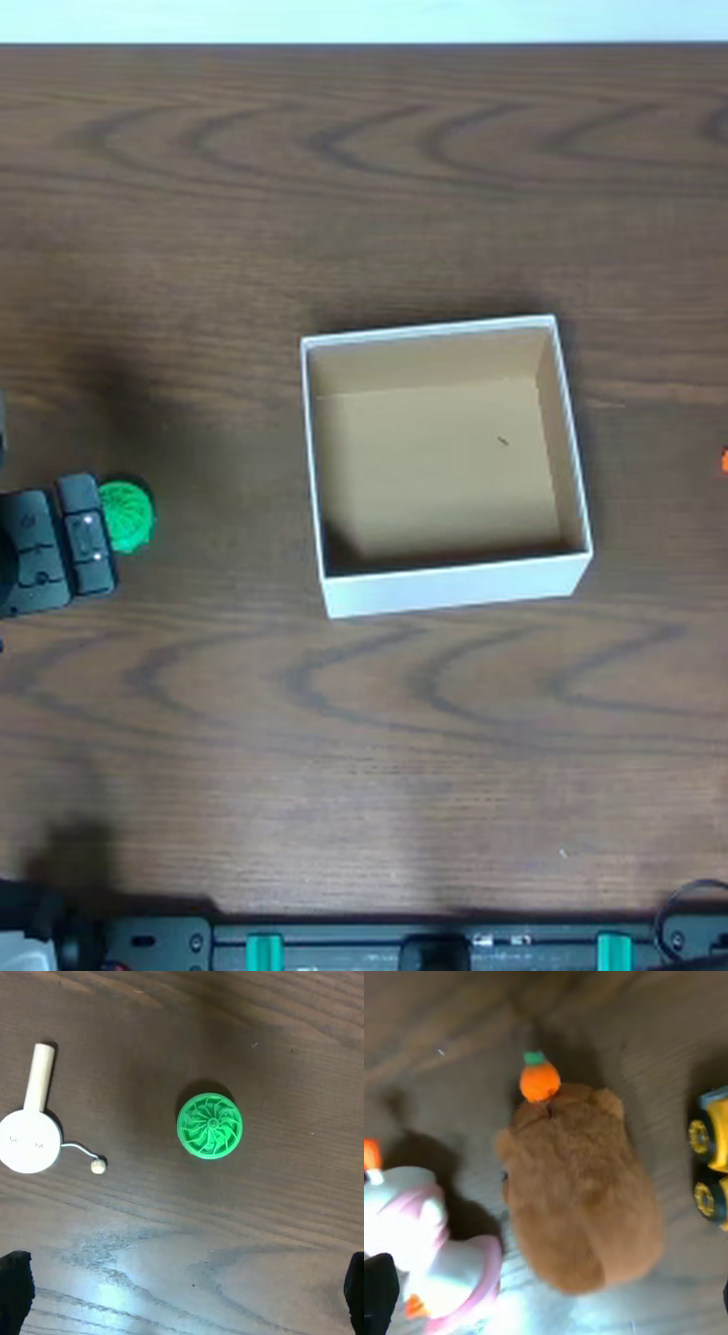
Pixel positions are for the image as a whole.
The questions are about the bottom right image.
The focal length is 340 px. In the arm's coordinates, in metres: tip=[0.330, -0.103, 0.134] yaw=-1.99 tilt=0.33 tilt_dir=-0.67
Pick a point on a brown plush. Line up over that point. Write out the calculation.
Brown plush: pixel (581, 1200)
Spot straight below the gripper: (547, 1217)
Gap right in the picture ≈ 0.016 m
Gap up in the picture ≈ 0.009 m
Picture right, in the arm's axes = (cos(yaw), sin(yaw)) = (cos(-1.99), sin(-1.99)) = (-0.407, -0.913)
Picture up, in the arm's axes = (-sin(yaw), cos(yaw)) = (0.913, -0.407)
Move = gap right × picture right + gap up × picture up = 0.016 × (-0.407, -0.913) + 0.009 × (0.913, -0.407) = (0.002, -0.018) m
Goal = tip + move = (0.330, -0.103) + (0.002, -0.018) = (0.332, -0.121) m
Distance to move = √(0.002² + (-0.018)²) = 0.018 m
Lined up before moving (within 0.02 m)? 0.018 < 0.02, so yes
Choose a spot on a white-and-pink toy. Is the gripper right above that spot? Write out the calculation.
White-and-pink toy: pixel (419, 1240)
Spot straight below the gripper: (547, 1217)
Gap right in the picture ≈ -0.070 m
Gap up in the picture ≈ -0.021 m
Picture right, in the arm's axes = (cos(yaw), sin(yaw)) = (cos(-1.99), sin(-1.99)) = (-0.407, -0.913)
Picture up, in the arm's axes = (-sin(yaw), cos(yaw)) = (0.913, -0.407)
Move = gap right × picture right + gap up × picture up = -0.070 × (-0.407, -0.913) + (-0.021) × (0.913, -0.407) = (0.009, 0.072) m
Goal = tip + move = (0.330, -0.103) + (0.009, 0.072) = (0.339, -0.031) m
Distance to move = √(0.009² + 0.072²) = 0.073 m
Lined up (within 0.02 m)? 0.073 ≥ 0.02, so no
